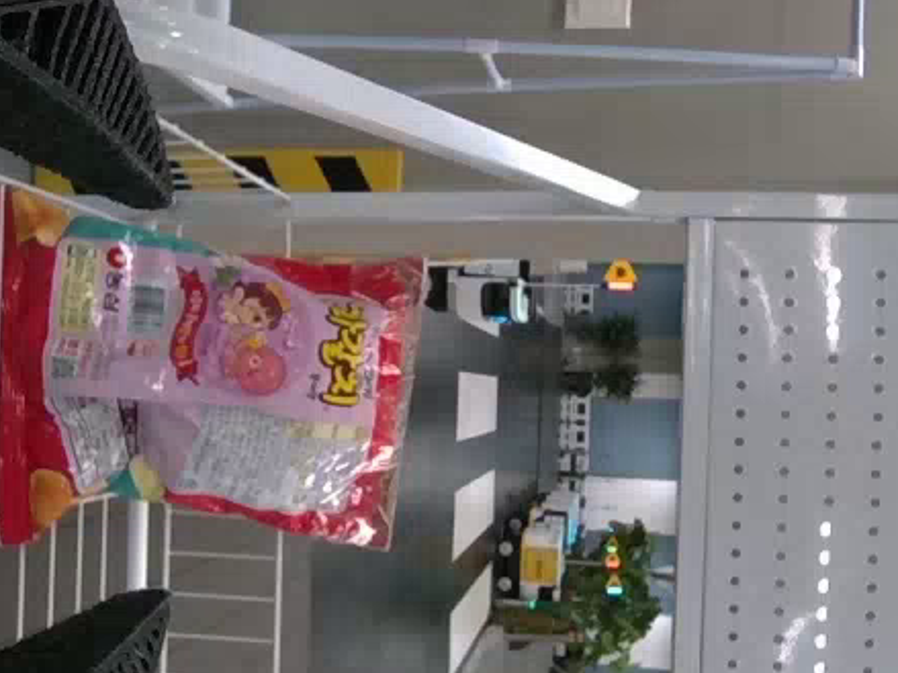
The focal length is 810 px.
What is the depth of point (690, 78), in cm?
132.3
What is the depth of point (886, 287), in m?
0.45
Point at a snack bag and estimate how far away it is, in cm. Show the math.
Pixel: (181, 373)
Edge pixels: (2, 365), (410, 387)
Apparent span = sqrt((410 - 2)^2 + (387 - 365)^2) = 409 px
Physical span ≈ 21.5 cm
Distance from the camera = focal length * physical span / apparent span = 810 * 21.5 / 409 = 42.6 cm
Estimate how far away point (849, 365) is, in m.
0.45
